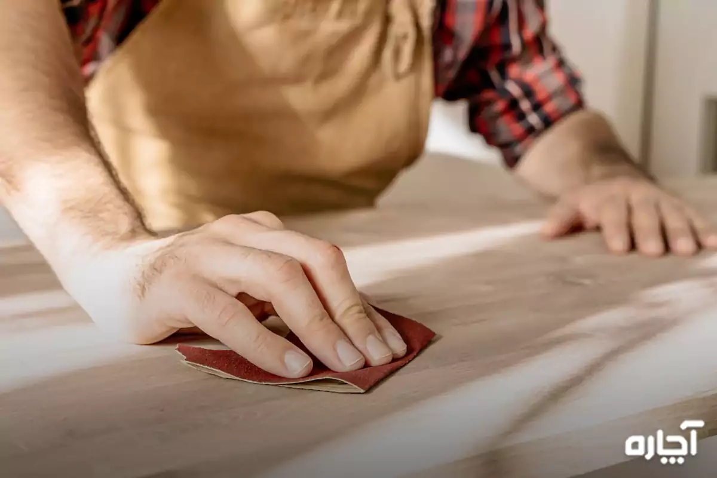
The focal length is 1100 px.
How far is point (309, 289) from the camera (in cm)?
56.8
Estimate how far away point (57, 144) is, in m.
0.687
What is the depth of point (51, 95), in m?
0.710
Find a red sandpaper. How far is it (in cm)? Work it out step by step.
Pixel: (319, 372)
Opposite edges: (186, 363), (431, 340)
Size in pixels = sqrt((431 - 186)^2 + (363 - 340)^2) = 246 px
Physical size ≈ 12.5 cm
Distance from the camera = focal length * physical size / size in pixels = 1100 * 12.5 / 246 = 55.9 cm
